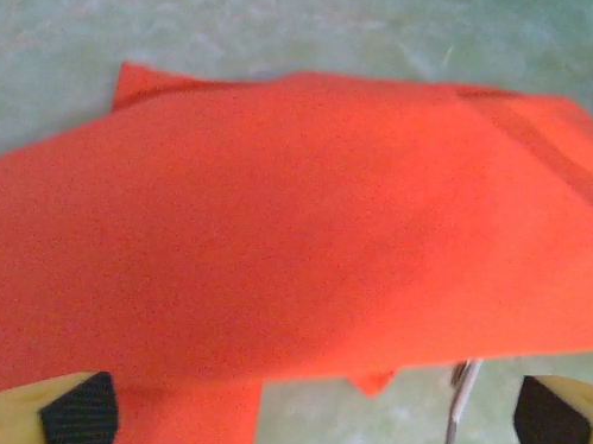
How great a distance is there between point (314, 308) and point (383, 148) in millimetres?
85

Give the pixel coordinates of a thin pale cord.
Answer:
[460, 399]

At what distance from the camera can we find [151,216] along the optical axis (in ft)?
0.746

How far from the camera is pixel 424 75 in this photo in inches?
13.49

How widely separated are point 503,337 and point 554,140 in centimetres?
11.0

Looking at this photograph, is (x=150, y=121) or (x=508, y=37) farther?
(x=508, y=37)

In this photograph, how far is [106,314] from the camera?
21.4 centimetres

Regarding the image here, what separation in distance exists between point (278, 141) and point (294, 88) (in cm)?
3.6

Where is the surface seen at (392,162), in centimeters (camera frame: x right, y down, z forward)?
(4.7, -2.9, 22.8)

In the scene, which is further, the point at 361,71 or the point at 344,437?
the point at 361,71

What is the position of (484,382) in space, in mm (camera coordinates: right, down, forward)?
(110, 95, 270)

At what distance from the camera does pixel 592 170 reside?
249mm

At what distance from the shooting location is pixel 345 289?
207 mm

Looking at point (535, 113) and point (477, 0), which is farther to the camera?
point (477, 0)

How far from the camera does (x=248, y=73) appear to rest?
319mm

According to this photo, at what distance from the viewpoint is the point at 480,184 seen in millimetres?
227

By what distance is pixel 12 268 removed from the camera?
0.221 m

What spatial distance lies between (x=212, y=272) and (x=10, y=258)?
0.097 metres
